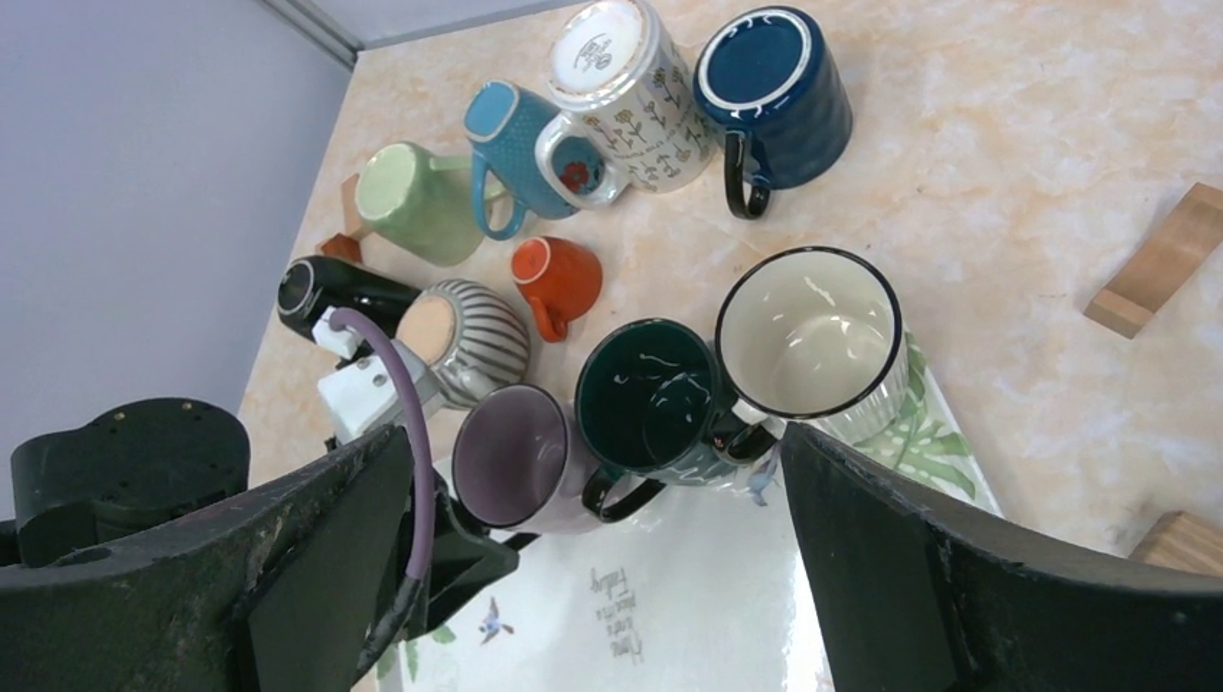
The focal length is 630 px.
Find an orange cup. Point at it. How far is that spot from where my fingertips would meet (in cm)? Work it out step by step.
Where the fingertips would meet: pixel (595, 436), depth ~ 14.9 cm
Orange cup: pixel (554, 265), depth ~ 46.1 cm
Forward = object depth - fingertip depth = 46.1 - 14.9 = 31.2 cm
Right of the fingertips ~ -3.8 cm
Down from the fingertips ~ -8.3 cm
Straight-line distance = sqrt(forward**2 + right**2 + down**2) = sqrt(31.2**2 + (-3.8)**2 + (-8.3)**2) = 32.5 cm
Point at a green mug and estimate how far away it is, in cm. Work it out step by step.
Location: (414, 183)
Opposite edges: (411, 250), (433, 155)
Size in the image = sqrt((433 - 411)**2 + (250 - 155)**2) = 98 px
Actual size ~ 8.4 cm
Depth = focal length * actual size / size in the image = 630 * 8.4 / 98 = 54.0 cm
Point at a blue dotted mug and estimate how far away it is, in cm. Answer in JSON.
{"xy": [506, 116], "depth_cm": 44.8}
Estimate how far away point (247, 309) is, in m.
0.747
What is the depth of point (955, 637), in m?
0.076
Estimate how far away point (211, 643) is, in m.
0.074
